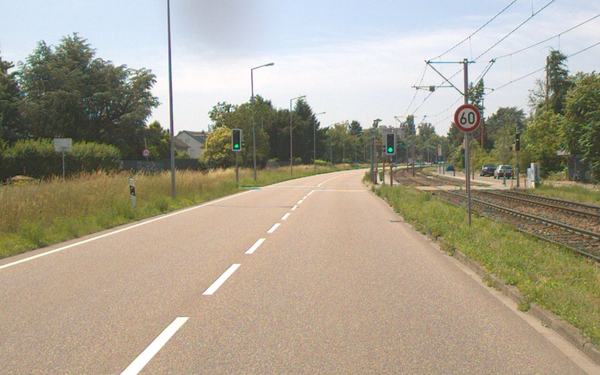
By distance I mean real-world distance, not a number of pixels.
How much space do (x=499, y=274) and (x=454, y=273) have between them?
34.8 inches

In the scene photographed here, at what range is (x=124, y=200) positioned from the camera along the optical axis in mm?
23848

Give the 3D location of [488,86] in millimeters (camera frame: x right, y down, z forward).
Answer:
(10791, -5531, 46524)

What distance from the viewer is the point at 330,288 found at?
9.84 m

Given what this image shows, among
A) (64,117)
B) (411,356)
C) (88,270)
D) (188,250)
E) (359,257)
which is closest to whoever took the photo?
(411,356)

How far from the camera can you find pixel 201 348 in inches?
266

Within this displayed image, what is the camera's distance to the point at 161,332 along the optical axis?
744cm

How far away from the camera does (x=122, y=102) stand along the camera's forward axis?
2890 inches

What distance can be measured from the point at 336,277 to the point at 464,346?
4.28 metres

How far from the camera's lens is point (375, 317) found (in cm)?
820

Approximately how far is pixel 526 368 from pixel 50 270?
26.0 feet

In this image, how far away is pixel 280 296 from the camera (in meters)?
9.47

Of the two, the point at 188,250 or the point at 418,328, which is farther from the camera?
the point at 188,250

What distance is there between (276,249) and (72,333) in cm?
721

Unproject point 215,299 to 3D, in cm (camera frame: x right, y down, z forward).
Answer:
(-92, 117, 914)

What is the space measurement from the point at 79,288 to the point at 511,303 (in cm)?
513

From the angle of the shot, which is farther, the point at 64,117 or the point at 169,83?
the point at 64,117

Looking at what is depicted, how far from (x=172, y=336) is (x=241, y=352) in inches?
37.6

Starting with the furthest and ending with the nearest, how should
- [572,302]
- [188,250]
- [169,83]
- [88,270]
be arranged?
[169,83], [188,250], [88,270], [572,302]

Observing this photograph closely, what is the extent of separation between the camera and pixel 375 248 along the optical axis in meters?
14.8

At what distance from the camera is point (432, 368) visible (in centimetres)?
608

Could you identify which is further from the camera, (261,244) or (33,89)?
(33,89)

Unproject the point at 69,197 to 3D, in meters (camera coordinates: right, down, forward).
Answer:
(-6.01, 0.25, 22.13)
